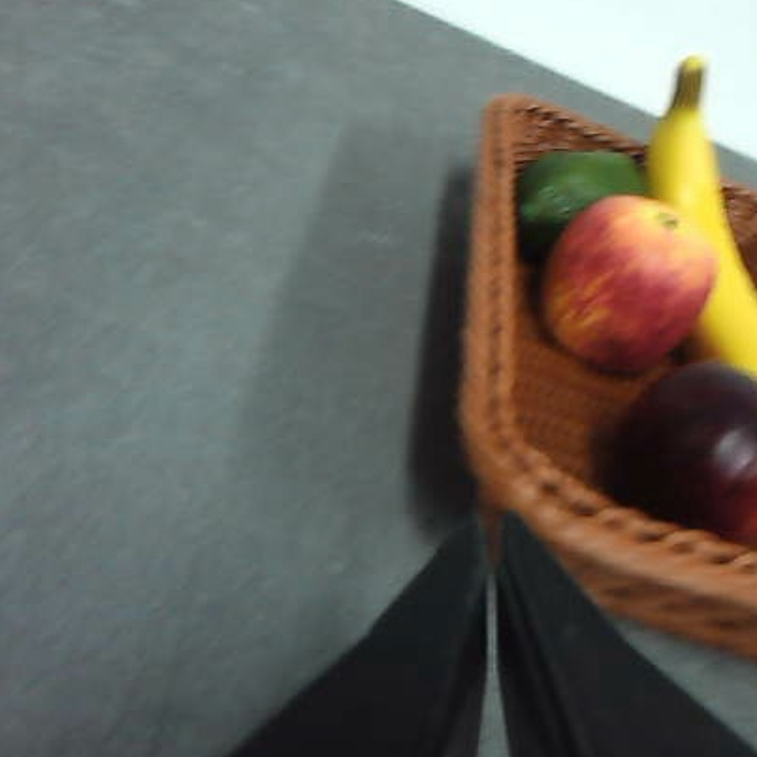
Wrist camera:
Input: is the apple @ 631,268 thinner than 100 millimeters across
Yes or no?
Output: yes
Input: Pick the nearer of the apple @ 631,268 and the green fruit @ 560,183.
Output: apple
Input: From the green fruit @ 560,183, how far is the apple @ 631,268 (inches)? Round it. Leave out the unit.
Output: 3
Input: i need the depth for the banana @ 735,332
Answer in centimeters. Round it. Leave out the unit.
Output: 38
